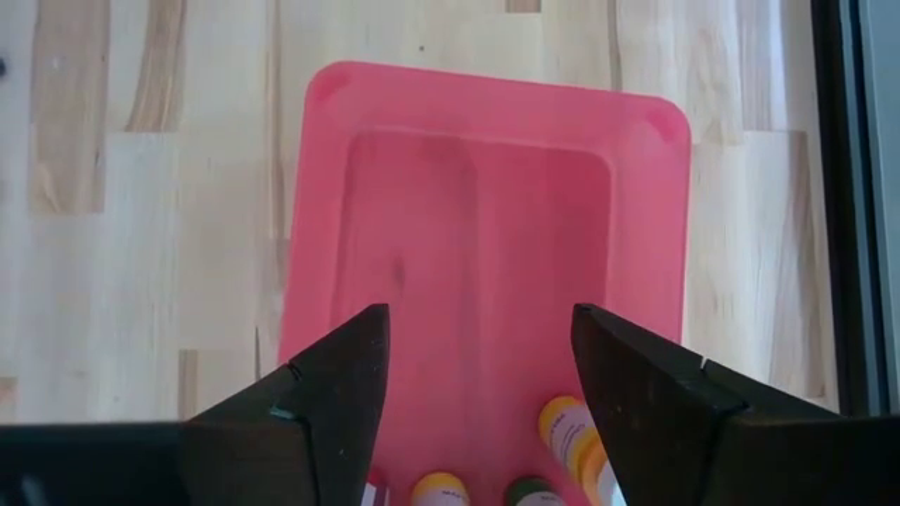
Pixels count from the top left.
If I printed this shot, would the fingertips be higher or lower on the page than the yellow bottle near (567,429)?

higher

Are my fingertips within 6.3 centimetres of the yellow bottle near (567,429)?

no

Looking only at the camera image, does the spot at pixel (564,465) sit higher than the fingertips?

no

